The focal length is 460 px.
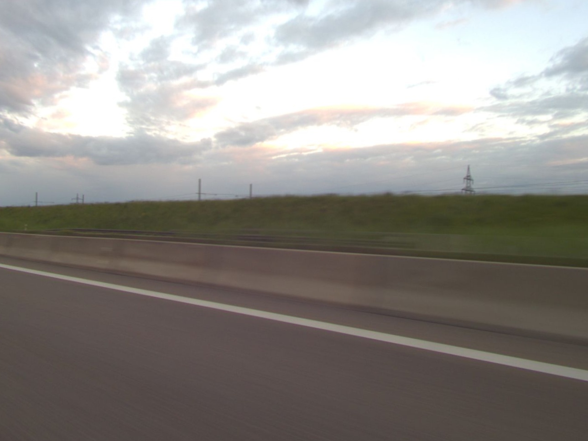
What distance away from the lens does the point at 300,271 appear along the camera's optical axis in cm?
786

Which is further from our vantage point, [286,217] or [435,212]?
[286,217]

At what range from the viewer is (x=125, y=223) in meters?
49.7

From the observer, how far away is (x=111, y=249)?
37.2 ft

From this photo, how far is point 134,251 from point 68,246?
10.9 ft

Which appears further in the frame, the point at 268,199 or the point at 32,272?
the point at 268,199

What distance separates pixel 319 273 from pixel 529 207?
24.1 metres

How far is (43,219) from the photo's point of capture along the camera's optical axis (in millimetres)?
63161

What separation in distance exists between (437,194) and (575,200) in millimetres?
8452

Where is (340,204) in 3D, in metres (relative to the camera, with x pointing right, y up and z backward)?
(3.62, 1.27, -36.35)

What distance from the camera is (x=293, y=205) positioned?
39.2m

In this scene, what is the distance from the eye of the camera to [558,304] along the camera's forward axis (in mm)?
5663

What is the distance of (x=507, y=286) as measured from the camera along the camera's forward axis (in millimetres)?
5977

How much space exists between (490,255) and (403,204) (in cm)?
2597

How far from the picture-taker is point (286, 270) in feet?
26.2

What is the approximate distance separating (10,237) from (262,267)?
11.7 metres

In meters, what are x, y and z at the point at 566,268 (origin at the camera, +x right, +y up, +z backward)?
(3.22, -0.55, -5.76)

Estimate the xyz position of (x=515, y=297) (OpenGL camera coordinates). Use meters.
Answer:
(2.70, -0.92, -5.91)

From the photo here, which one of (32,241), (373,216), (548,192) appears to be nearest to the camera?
(32,241)

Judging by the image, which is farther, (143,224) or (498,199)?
(143,224)

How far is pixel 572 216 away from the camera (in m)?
25.9

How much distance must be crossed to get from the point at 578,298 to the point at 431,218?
2507cm

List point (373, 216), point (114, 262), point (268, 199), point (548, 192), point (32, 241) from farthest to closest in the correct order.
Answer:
1. point (268, 199)
2. point (373, 216)
3. point (548, 192)
4. point (32, 241)
5. point (114, 262)
